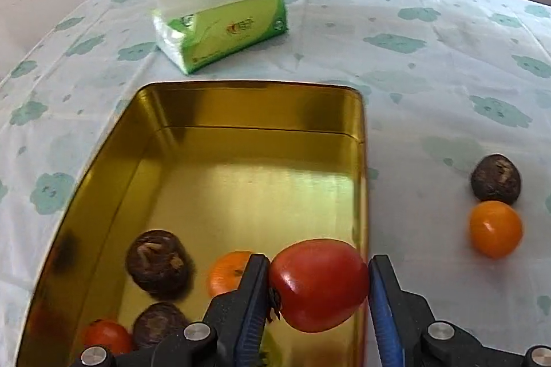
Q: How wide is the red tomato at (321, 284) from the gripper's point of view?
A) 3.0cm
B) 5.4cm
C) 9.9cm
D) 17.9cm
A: A) 3.0cm
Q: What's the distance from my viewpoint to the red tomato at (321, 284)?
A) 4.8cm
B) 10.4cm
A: B) 10.4cm
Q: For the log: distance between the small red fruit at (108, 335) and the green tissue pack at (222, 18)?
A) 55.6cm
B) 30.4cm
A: B) 30.4cm
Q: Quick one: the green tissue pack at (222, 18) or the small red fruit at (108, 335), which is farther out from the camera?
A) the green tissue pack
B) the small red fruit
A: A) the green tissue pack
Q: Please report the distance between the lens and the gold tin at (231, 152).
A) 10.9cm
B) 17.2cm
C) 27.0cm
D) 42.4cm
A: C) 27.0cm
